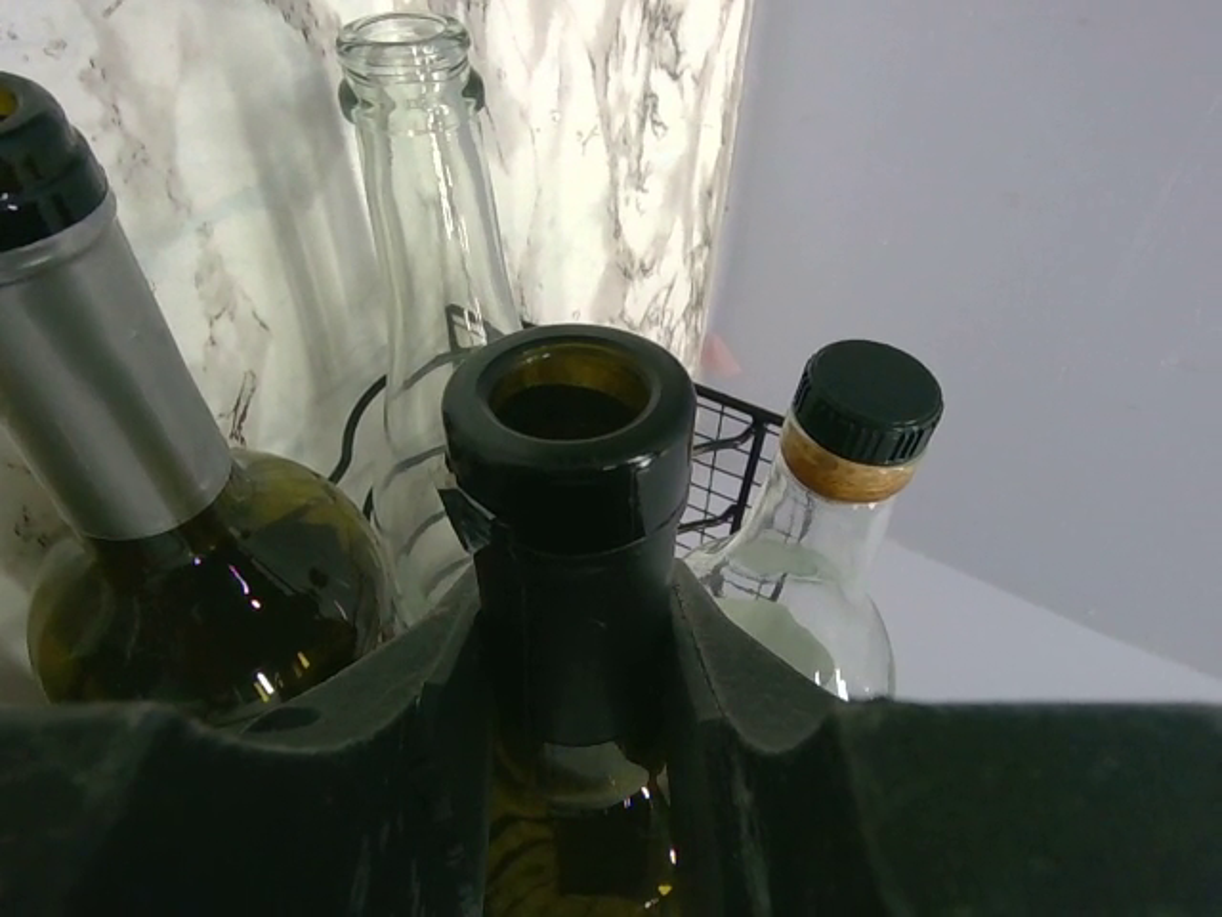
How wide must the gripper open to fit around the black cap at (867, 400) in millimeters? Answer in a sentence.
Answer:
It's about 28 mm across.
How far back from the lens is the wine bottle at (218, 583) in millimeters? Tell me briefly.
Answer:
Maybe 145 mm.
